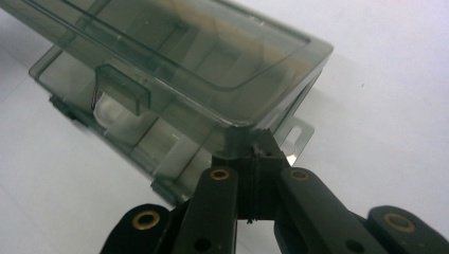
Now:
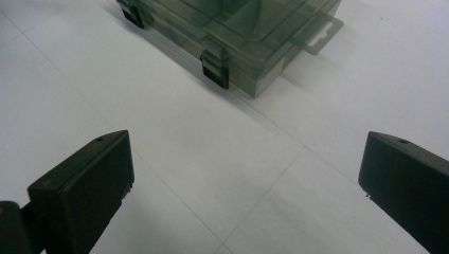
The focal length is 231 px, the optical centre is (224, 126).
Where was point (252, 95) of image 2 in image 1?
hidden
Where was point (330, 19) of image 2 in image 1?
[299, 124]
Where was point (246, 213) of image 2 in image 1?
out of view
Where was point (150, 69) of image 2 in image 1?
[105, 179]
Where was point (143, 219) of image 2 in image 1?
out of view
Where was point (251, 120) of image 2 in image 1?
hidden
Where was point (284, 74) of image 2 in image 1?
hidden
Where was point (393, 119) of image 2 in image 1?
hidden
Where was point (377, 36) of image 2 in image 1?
[359, 110]
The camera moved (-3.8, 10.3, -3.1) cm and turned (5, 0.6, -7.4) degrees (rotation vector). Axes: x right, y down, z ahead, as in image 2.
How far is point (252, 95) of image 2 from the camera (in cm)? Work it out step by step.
In image 1: hidden, so can't triangulate
Depth by eye ≈ 19.3 cm
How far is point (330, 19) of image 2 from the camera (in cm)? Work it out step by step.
In image 1: (299, 124)
Lens distortion: small
Without the rotation = (299, 124) rotated by (-5, -0.6, 7.4) degrees = (295, 154)
Shift in y = 154 - 19 = 135 px
Pixels from centre = 154 - 126 = 28 px
Depth = (focal length × move down - pixels from centre × move ahead) / shift = (231 × 10.3 - 28 × (-3.1)) / 135 = (2379.3 - (-86.8)) / 135 = 2466.1 / 135 = 18.3 cm
